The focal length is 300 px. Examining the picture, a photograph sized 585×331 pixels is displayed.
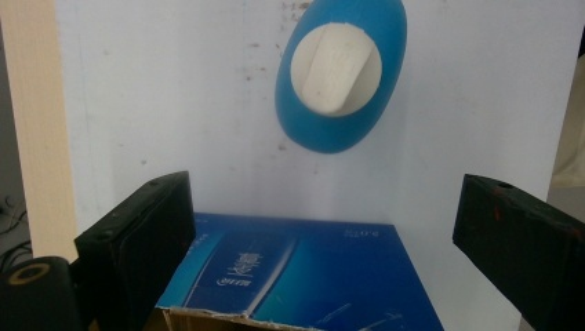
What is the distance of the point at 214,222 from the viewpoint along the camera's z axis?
31.2 cm

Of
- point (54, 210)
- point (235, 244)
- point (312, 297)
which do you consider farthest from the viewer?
point (54, 210)

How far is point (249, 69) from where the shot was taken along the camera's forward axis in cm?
31.4

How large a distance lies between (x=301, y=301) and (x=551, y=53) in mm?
319

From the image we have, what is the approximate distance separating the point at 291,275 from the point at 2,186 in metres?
1.536

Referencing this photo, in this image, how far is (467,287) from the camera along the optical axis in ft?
1.074

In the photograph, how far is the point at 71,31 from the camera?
31.0 cm

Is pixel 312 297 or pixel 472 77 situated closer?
pixel 312 297

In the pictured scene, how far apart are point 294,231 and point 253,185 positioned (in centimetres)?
6.9

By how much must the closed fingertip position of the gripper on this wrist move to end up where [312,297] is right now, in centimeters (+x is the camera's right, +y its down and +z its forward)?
(0.4, 8.1, 8.7)

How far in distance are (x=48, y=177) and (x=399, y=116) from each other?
402 millimetres

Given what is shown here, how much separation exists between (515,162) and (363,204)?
6.13 inches

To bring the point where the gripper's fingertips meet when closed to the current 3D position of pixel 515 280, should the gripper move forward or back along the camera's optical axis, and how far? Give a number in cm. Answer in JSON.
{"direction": "back", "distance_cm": 3.9}

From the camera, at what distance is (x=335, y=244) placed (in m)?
0.272

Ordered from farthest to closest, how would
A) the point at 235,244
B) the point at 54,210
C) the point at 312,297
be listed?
the point at 54,210 → the point at 235,244 → the point at 312,297

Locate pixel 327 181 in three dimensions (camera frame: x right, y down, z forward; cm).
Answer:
(3.7, 1.6, 32.1)

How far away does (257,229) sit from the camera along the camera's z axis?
11.80 inches

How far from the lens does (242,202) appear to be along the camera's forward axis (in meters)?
0.332

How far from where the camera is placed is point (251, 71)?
0.314 m

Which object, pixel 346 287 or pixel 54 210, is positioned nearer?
pixel 346 287

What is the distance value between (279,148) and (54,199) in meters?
0.276

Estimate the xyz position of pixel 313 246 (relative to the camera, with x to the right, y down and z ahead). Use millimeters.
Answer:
(19, 72, 269)

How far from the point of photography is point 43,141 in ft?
1.126

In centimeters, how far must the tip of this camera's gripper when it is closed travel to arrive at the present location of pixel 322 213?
21.9

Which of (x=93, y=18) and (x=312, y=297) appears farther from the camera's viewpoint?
(x=93, y=18)

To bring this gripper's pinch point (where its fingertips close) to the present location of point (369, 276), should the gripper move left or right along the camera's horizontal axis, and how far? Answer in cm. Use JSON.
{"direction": "right", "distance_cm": 4.8}

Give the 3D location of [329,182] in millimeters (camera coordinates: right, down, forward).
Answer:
(39, 18, 321)
